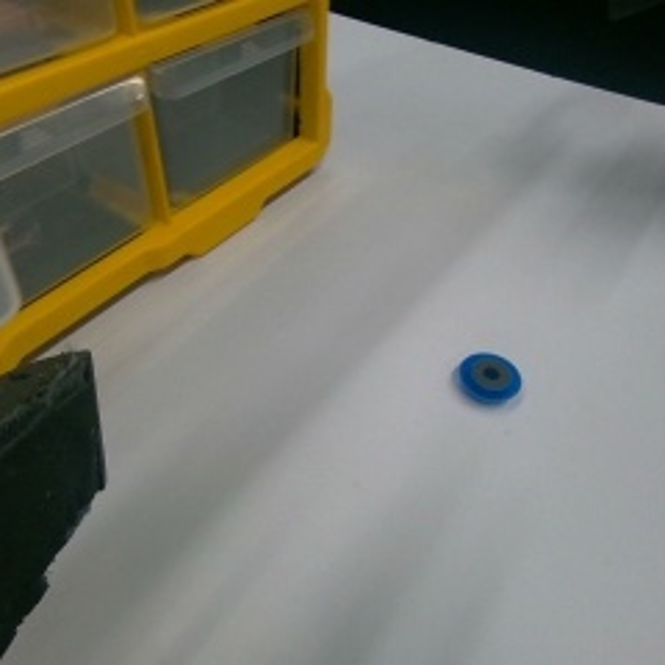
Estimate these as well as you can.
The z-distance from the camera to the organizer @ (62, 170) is 258 mm.
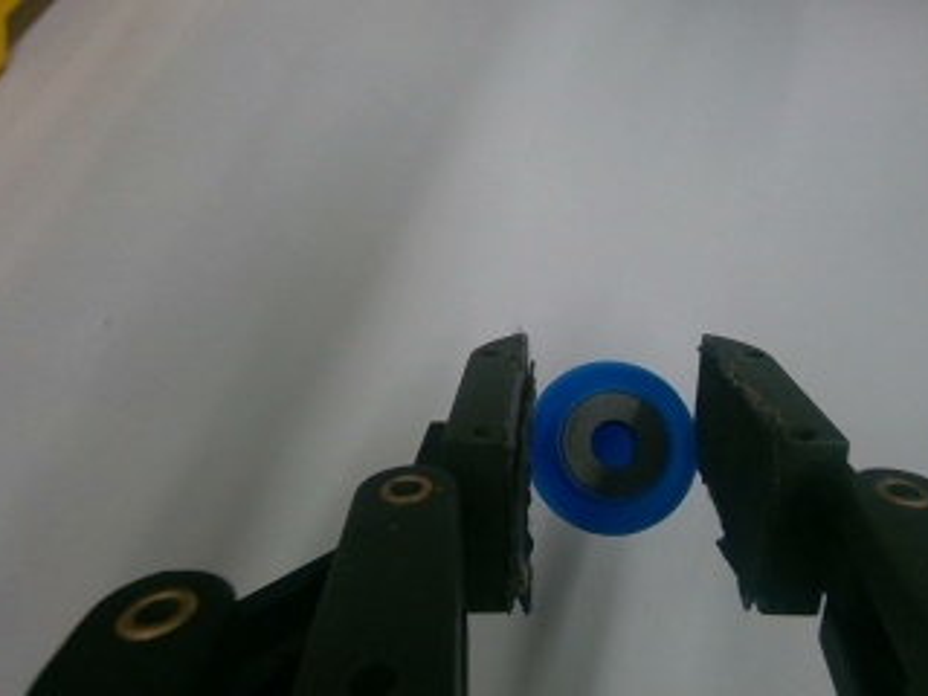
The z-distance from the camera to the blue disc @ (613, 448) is 89 mm.
